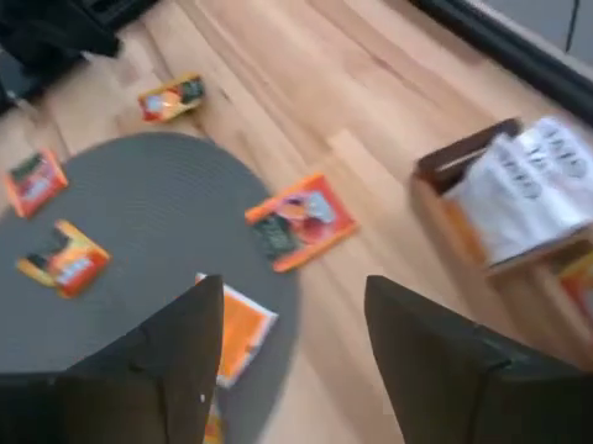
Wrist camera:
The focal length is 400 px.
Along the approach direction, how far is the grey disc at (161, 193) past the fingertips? About 28.8cm along the axis.
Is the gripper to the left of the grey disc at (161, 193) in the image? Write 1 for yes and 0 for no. 0
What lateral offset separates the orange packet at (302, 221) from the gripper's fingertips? About 2.4cm right.
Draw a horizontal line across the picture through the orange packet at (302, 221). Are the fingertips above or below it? The fingertips appear below the orange packet at (302, 221) in the picture.
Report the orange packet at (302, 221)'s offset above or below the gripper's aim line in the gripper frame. Go 6.1cm down.
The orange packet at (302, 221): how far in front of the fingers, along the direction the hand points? Roughly 22.3cm.
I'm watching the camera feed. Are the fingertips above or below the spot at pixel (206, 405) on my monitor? The fingertips appear above the spot at pixel (206, 405) in the image.
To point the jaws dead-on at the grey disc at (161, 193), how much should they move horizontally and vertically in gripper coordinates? Move the gripper 11.0cm left and 5.5cm down.
